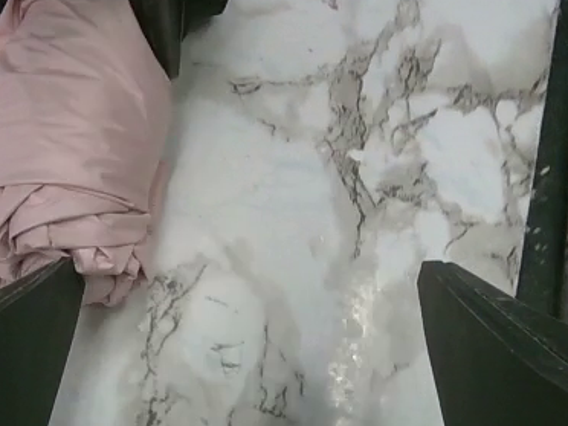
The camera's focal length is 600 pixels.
Prompt: Could you estimate how far pixel column 484, row 387 is from the camera? Use centimeters.
Response: 10.7

Prompt: depth from camera for the umbrella at column 61, row 121
Use centimeters.
Response: 15.5

Prompt: From the camera, how far is pixel column 203, row 180? Use centimeters.
Response: 20.9

Prompt: Straight-line distance, pixel column 203, row 180 to the umbrella at column 61, row 121? Use centimeters.
Response: 6.3

Prompt: Length of the straight line joining pixel column 431, row 167 and pixel column 113, row 301? Use centimeters.
Response: 13.3

Prompt: Camera distance of pixel column 154, row 104? Use centimeters.
Response: 18.1

Prompt: At what distance from the camera does pixel column 135, row 54 appear? Use centimeters.
Response: 17.4

Prompt: How far is pixel column 431, row 167 from me, looking through this camera? Use centimeters.
Response: 23.6

